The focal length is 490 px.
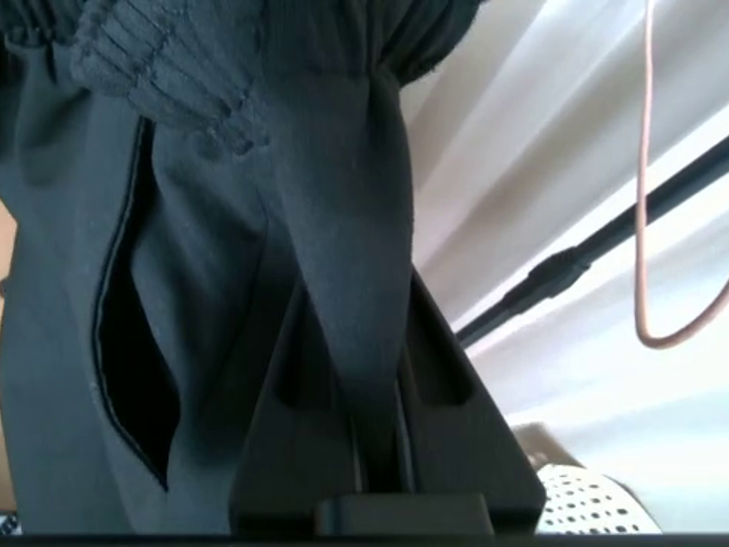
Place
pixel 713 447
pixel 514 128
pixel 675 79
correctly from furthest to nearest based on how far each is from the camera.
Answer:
1. pixel 713 447
2. pixel 514 128
3. pixel 675 79

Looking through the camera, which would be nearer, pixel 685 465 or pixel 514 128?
pixel 514 128

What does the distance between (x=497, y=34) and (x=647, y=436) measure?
707mm

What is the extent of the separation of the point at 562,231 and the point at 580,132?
143 mm

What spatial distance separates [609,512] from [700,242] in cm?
70.4

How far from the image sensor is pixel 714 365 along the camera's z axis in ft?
2.306

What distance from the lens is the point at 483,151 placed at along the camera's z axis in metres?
0.680

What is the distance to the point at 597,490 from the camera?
1.055 metres

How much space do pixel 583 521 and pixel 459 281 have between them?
25.46 inches

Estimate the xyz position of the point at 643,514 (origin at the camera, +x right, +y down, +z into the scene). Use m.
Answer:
(0.544, 0.473, 1.009)

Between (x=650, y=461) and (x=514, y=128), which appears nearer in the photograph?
(x=514, y=128)

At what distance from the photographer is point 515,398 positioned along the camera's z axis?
39.45 inches

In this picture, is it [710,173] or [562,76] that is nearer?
[710,173]

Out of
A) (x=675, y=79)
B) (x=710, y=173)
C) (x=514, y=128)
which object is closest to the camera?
(x=710, y=173)

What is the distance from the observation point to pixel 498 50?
1.882ft

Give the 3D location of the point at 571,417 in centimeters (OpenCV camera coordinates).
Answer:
(38.3, 26.7, 94.9)

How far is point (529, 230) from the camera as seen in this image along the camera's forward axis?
716 millimetres

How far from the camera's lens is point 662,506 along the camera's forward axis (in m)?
0.975

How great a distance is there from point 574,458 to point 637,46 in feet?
2.660

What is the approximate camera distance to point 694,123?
0.509 metres

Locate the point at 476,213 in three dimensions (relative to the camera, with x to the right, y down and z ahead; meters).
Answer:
(0.167, -0.091, 0.766)

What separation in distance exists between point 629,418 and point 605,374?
0.110 meters

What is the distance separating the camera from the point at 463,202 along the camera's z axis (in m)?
0.762
